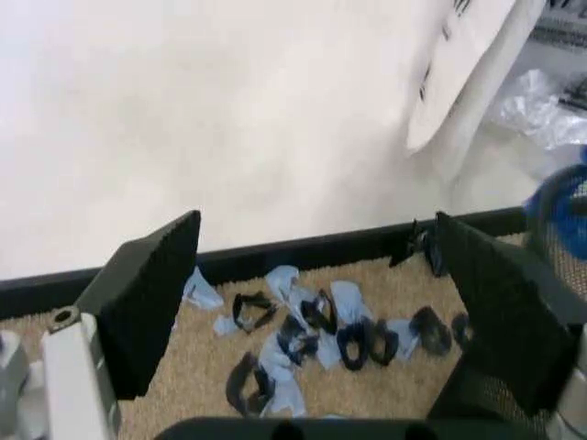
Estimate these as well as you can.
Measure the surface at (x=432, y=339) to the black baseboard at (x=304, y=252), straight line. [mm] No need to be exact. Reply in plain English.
The black baseboard at (x=304, y=252) lies at a distance from the surface at (x=432, y=339) of about 212 mm.
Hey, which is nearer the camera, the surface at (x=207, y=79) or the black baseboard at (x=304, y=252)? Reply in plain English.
Of the surface at (x=207, y=79) and the black baseboard at (x=304, y=252), the shallower in depth is the surface at (x=207, y=79).
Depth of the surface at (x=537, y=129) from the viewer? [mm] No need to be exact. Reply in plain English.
The camera's distance to the surface at (x=537, y=129) comes out to 369 mm.
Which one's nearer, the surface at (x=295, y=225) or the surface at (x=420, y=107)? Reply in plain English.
Of the surface at (x=295, y=225) and the surface at (x=420, y=107), the camera is closer to the surface at (x=420, y=107).
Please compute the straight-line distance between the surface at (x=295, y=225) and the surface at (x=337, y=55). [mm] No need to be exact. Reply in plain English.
From the surface at (x=295, y=225) to the surface at (x=337, y=55) it is 189 mm.
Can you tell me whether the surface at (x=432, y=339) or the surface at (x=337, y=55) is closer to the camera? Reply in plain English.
Of the surface at (x=432, y=339) and the surface at (x=337, y=55), the one in front from the camera's view is the surface at (x=337, y=55).
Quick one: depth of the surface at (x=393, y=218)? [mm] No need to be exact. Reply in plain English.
Along the camera's viewing axis, the surface at (x=393, y=218) is 486 mm out.
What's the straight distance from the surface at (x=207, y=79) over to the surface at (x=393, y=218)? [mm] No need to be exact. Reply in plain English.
The distance from the surface at (x=207, y=79) to the surface at (x=393, y=218) is 325 mm.
